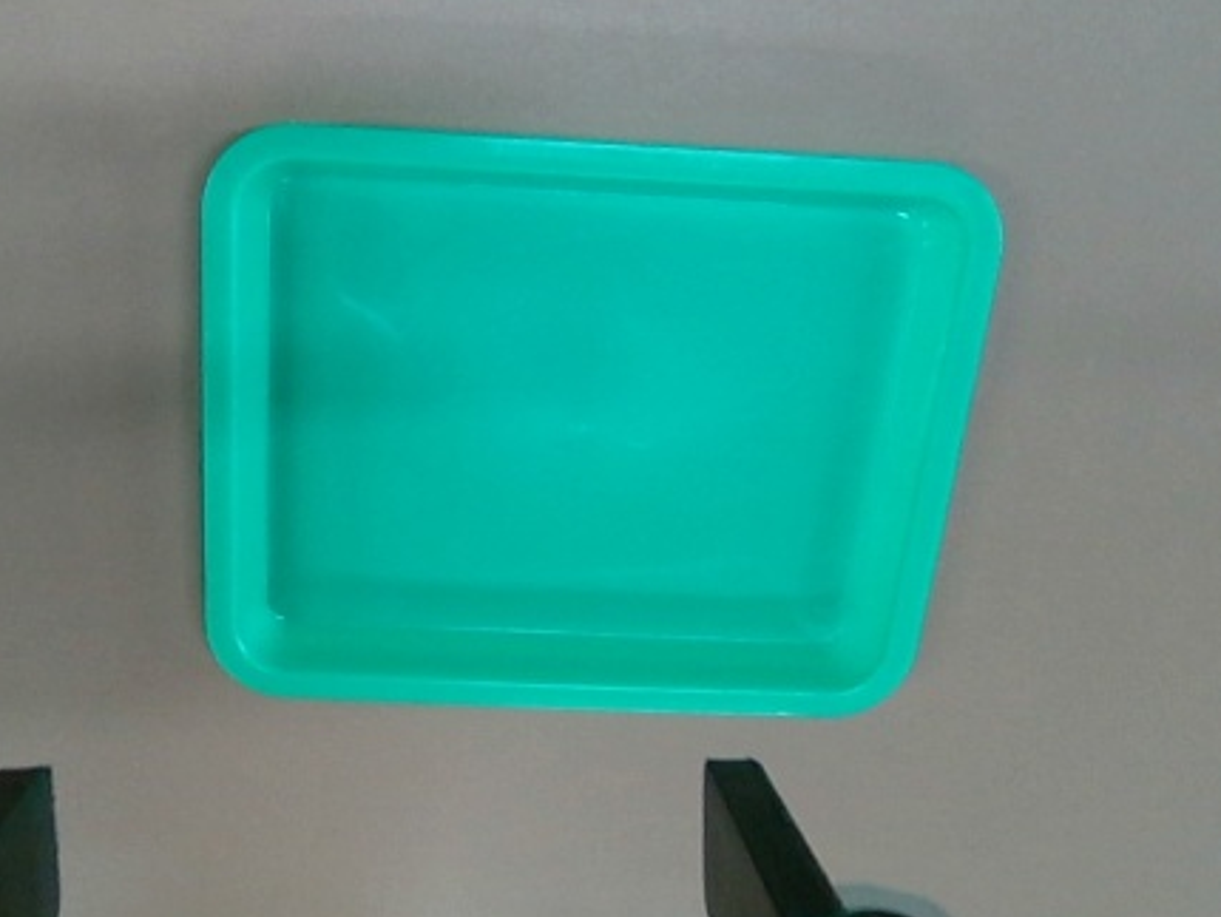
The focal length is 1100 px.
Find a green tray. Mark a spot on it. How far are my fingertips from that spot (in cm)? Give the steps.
Where the fingertips would meet: at (380, 782), depth ≈ 16.4 cm
Green tray: at (589, 427), depth ≈ 50.2 cm
Forward = object depth - fingertip depth = 50.2 - 16.4 = 33.8 cm
Right of the fingertips ≈ 7.3 cm
Down from the fingertips ≈ -3.9 cm
Total distance = √(forward² + right² + down²) = √(33.8² + 7.3² + (-3.9)²) = 34.8 cm
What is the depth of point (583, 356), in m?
0.491
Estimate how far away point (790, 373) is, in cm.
49.4
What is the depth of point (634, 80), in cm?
45.4
